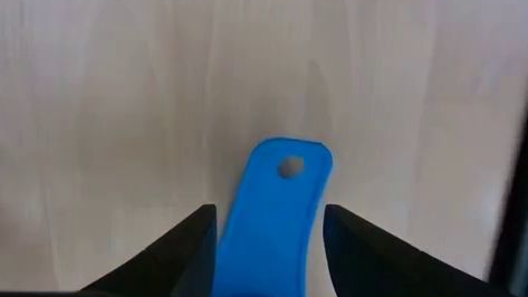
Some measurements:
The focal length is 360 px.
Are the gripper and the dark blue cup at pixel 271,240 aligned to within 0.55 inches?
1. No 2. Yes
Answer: 1
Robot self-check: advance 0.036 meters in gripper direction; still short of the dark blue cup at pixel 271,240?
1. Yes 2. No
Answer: 2
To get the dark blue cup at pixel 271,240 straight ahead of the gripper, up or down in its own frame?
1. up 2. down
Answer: 2
